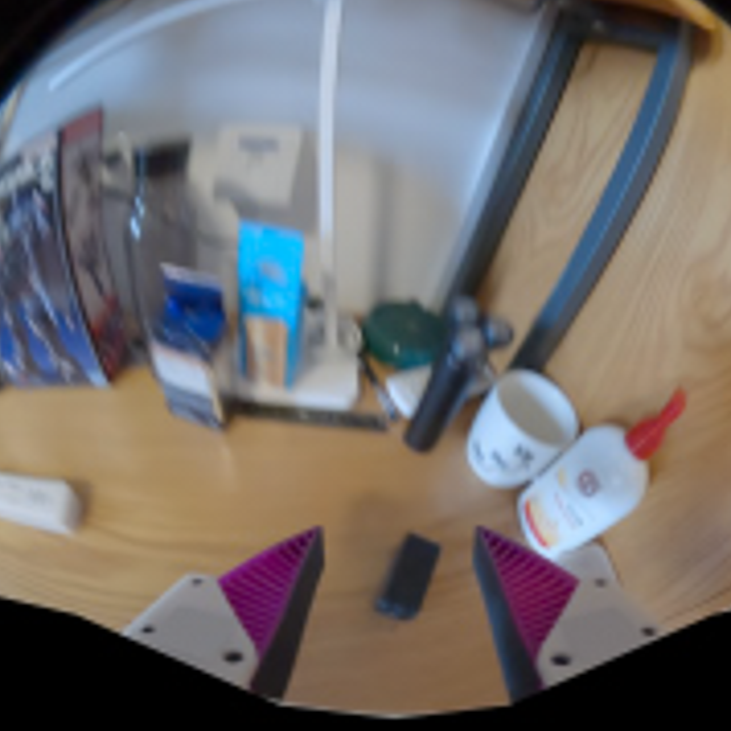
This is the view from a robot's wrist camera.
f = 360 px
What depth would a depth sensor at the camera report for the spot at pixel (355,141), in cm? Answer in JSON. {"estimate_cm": 36.4}
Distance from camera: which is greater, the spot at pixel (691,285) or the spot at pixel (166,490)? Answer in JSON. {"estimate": "spot at pixel (166,490)"}
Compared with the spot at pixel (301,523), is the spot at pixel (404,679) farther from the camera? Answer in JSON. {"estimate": false}
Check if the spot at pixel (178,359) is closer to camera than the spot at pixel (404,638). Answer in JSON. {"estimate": false}
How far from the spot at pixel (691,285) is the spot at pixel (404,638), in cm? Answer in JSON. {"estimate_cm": 36.9}
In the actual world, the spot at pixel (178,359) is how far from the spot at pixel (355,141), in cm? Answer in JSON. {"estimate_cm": 30.7}
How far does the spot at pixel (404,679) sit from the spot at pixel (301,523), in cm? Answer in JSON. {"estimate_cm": 16.1}
